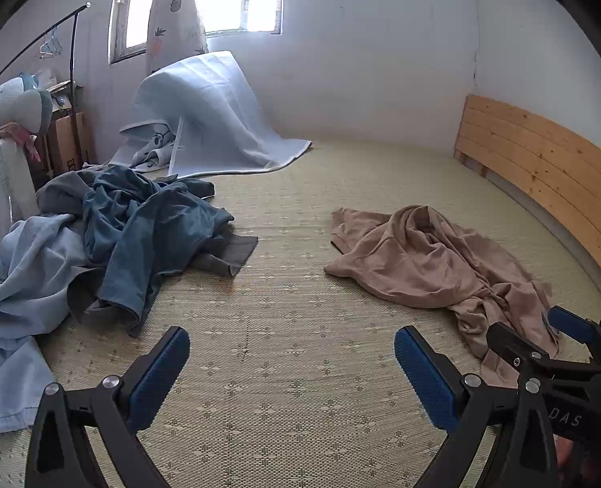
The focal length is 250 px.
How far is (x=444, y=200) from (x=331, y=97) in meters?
0.785

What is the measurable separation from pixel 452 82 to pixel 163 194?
1.573 m

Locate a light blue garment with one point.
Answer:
(19,269)

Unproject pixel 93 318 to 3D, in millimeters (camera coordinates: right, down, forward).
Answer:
(-240, 83, 201)

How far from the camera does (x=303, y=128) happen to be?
1146 millimetres

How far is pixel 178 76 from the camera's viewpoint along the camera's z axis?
2.179ft

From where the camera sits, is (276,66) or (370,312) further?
(276,66)

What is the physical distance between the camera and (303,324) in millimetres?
274

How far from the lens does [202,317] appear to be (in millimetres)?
267

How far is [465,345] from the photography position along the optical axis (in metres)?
0.251

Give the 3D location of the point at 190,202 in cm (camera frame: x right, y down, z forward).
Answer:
(-18.3, -7.1, 37.8)

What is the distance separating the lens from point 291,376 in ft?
0.721

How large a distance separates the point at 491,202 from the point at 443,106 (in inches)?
30.06

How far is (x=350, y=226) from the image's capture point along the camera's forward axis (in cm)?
43.2

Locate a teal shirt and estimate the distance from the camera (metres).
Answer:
[143,224], 0.290 metres

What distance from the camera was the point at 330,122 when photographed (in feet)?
3.748

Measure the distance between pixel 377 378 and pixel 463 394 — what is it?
18.9 cm

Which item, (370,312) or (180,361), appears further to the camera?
(370,312)

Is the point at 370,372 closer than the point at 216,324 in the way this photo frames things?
Yes
